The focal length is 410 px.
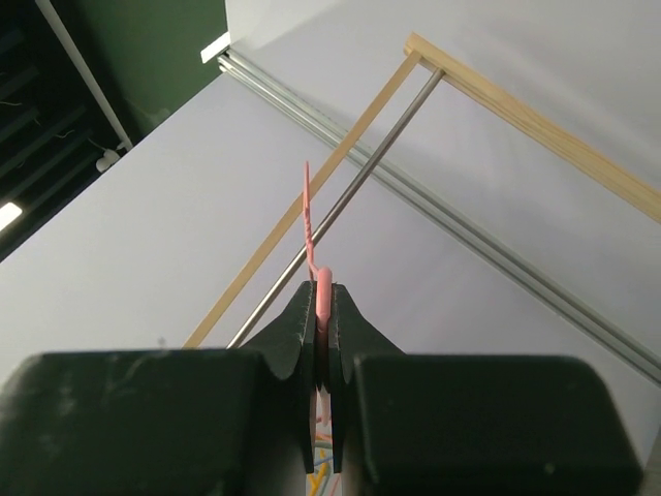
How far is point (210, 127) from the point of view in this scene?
704 millimetres

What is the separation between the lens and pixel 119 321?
585 mm

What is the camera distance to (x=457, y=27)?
17.15 inches

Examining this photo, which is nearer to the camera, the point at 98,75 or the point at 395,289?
the point at 395,289

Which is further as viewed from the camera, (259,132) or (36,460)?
(259,132)

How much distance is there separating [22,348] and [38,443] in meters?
0.68

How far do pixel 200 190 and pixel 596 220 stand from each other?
0.58 metres

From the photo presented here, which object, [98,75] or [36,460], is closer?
[36,460]

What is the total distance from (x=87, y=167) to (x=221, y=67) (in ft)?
5.85

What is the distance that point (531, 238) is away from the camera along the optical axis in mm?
616

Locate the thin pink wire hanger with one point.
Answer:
(322, 279)

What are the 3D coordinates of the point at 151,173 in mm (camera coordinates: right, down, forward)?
(-299, -123, 665)

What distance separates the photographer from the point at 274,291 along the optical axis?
0.40 meters

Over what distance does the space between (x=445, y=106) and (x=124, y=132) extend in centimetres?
206.8

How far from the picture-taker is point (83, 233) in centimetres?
62.2

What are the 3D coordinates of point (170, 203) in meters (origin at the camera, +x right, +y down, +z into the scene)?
(-0.261, -0.072, 0.653)

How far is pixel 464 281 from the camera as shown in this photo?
26.17 inches

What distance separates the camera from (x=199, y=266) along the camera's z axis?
626 mm
